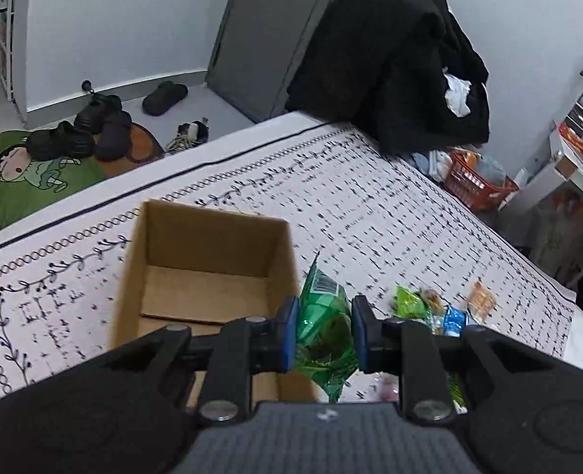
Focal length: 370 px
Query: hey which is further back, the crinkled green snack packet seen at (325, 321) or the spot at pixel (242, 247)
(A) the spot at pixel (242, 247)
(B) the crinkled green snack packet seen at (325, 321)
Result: A
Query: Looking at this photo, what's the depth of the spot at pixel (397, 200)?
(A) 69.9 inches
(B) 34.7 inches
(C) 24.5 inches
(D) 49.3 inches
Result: C
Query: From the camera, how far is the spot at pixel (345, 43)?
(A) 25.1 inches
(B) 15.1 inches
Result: A
